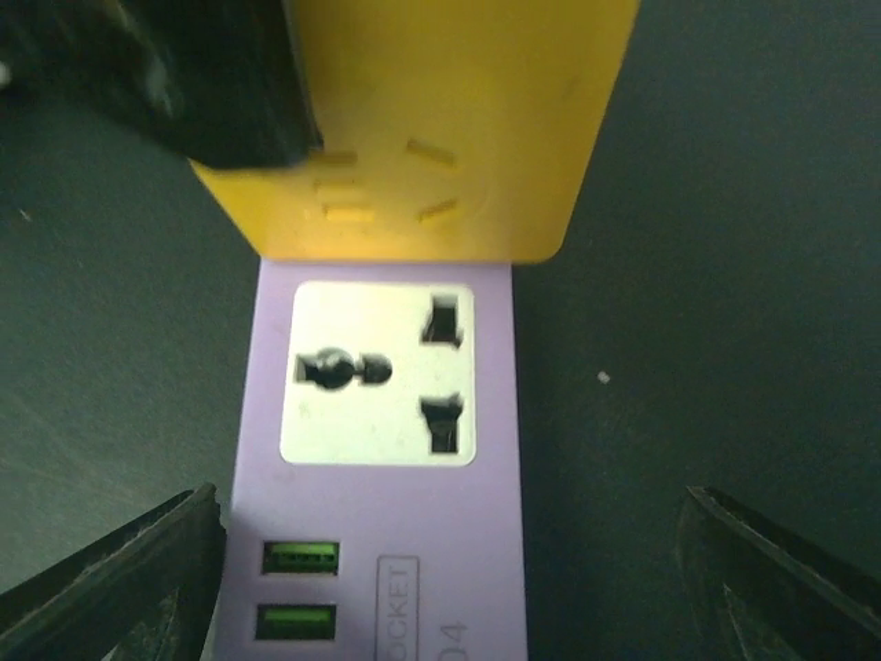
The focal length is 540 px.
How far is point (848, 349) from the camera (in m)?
0.132
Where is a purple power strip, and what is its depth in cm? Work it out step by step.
Location: (427, 585)
Endpoints: (237, 460), (518, 460)
Size in pixels = 518 - 237 = 281 px
True size ≈ 4.9 cm
Distance from the camera = focal length · true size / size in pixels = 540 · 4.9 / 281 = 9.4 cm
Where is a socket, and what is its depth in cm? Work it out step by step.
Location: (380, 354)
Endpoints: (288, 372), (474, 376)
Size in pixels = √((474 - 288)² + (376 - 372)²) = 186 px
True size ≈ 3.4 cm
Distance from the camera = focal length · true size / size in pixels = 540 · 3.4 / 186 = 9.9 cm
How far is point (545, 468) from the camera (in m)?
0.122
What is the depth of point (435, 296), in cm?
10.4
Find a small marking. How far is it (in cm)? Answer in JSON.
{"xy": [442, 157], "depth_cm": 7.5}
